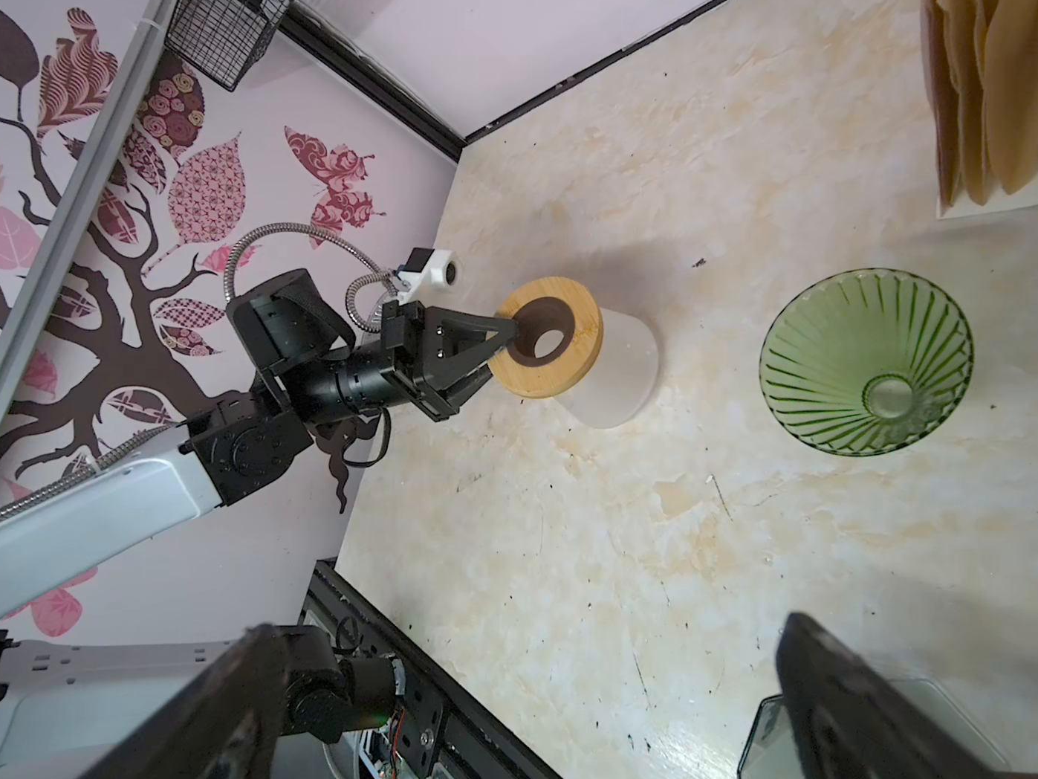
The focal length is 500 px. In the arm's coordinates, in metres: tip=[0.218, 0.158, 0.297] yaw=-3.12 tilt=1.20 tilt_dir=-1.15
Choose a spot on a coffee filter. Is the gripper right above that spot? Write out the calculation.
Coffee filter: pixel (1009, 66)
Going straight down, the gripper lands at: (906, 676)
Error right in the image ≈ 0.153 m
Error up in the image ≈ 0.251 m
Image right, in the arm's axes = (cos(yaw), sin(yaw)) = (cos(-3.12), sin(-3.12)) = (-1.000, -0.022)
Image up, in the arm's axes = (-sin(yaw), cos(yaw)) = (0.022, -1.000)
Move = error right · image right + error up · image up = 0.153 · (-1.000, -0.022) + 0.251 · (0.022, -1.000) = (-0.147, -0.254) m
Target = tip + move = (0.218, 0.158) + (-0.147, -0.254) = (0.071, -0.096) m
Distance to move = √((-0.147)² + (-0.254)²) = 0.293 m
Lined up (within 0.02 m)? 0.293 ≥ 0.02, so no
